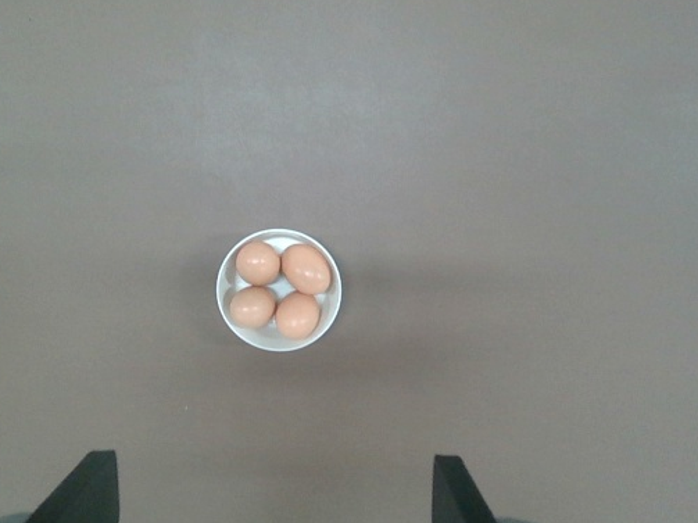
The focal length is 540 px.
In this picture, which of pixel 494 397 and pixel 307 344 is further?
pixel 494 397

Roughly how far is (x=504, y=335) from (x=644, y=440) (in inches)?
8.17

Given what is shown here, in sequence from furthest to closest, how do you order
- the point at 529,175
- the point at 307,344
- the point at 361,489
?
the point at 361,489 → the point at 529,175 → the point at 307,344

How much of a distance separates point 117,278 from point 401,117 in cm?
33.4

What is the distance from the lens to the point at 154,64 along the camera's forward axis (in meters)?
0.515

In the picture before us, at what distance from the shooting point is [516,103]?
545 millimetres

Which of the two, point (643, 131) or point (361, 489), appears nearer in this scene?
point (643, 131)

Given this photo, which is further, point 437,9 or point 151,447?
point 151,447

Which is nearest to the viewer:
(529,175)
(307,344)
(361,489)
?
(307,344)

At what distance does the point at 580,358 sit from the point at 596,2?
0.361m

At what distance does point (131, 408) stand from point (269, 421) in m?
0.152

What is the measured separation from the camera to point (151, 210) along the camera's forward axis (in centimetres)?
53.6

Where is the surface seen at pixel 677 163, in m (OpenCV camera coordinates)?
(0.334, -0.100, 0.566)

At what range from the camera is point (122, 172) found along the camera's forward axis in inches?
20.77

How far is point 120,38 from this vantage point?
509 mm

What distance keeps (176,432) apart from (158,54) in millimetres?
394

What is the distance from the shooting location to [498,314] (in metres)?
0.578

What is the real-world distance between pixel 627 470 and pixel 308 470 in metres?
0.361

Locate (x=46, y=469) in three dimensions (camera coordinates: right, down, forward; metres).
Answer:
(-0.338, 0.233, 0.571)

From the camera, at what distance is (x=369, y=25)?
1.719ft

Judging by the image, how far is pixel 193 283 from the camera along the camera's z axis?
55.0cm

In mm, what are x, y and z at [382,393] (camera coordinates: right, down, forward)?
(35, 143, 583)

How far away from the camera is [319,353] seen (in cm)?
57.1
